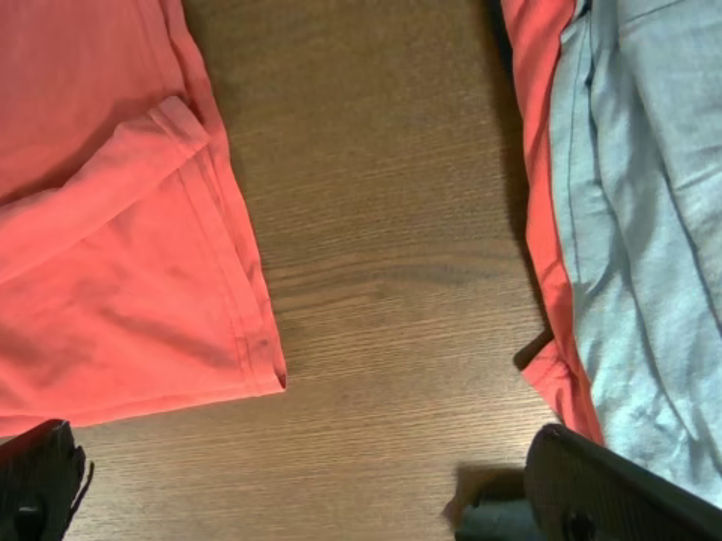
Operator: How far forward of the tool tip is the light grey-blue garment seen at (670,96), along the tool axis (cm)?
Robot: 13.3 centimeters
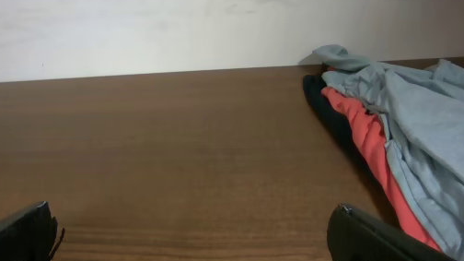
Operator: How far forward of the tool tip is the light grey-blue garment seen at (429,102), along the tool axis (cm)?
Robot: 24.8 centimeters
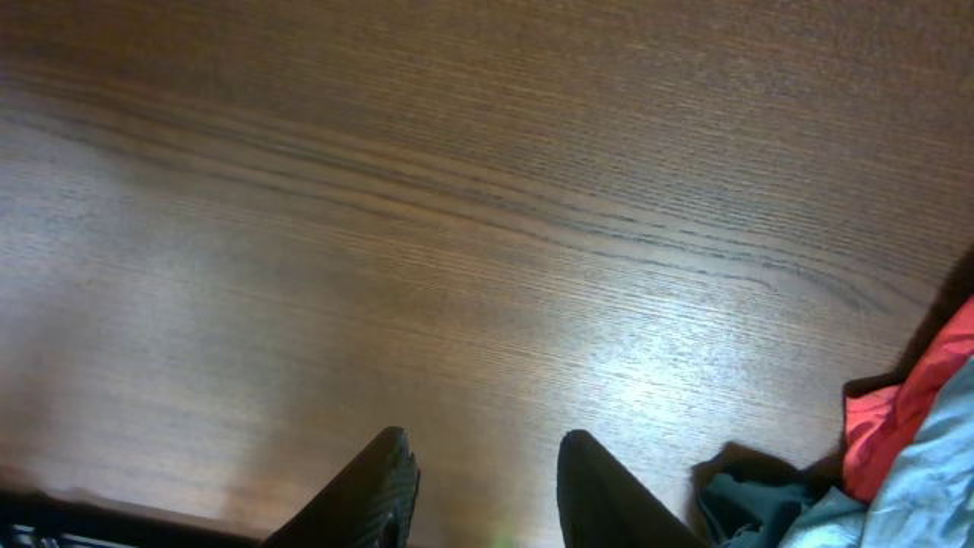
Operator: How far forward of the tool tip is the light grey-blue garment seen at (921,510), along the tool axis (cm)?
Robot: 11.7 centimeters
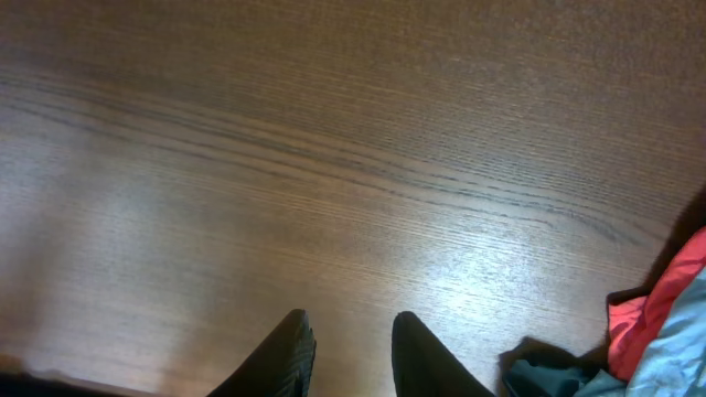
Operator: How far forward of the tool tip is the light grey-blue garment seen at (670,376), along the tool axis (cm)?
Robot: 11.4 centimeters
